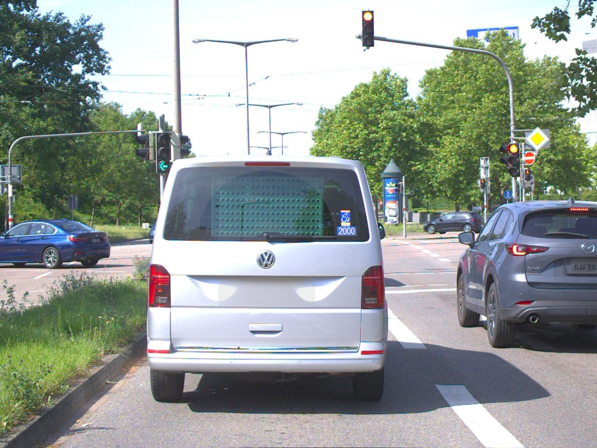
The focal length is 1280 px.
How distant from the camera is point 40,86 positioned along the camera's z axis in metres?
75.6

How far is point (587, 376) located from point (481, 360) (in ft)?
5.33

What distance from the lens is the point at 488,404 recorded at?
9585mm

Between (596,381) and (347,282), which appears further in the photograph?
(596,381)

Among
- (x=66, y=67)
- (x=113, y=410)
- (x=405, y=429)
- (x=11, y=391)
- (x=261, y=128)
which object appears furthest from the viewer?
(x=66, y=67)

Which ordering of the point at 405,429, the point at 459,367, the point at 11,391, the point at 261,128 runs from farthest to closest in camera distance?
the point at 261,128, the point at 459,367, the point at 405,429, the point at 11,391

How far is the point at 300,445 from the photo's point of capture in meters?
8.41

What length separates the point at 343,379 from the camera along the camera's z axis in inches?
364

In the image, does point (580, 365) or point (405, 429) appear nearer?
point (405, 429)

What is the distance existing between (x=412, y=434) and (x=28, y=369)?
10.6 feet

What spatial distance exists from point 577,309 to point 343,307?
499cm

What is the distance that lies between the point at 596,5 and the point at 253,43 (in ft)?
134

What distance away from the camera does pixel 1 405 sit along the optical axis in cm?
813

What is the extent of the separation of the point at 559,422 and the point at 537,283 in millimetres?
4224

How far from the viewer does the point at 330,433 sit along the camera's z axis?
348 inches

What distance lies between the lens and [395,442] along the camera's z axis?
849 centimetres

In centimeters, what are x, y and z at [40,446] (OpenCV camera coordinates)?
(-163, 139, 810)

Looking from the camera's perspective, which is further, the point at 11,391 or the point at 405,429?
the point at 405,429

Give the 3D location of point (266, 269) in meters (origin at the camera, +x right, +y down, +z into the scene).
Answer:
(-0.23, 0.32, 9.14)

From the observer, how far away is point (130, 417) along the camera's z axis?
9.52 m

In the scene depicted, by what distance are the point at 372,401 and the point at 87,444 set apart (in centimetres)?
244

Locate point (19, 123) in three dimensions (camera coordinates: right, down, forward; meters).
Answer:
(-15.59, -5.60, 71.65)

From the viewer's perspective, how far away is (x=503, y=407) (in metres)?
9.97
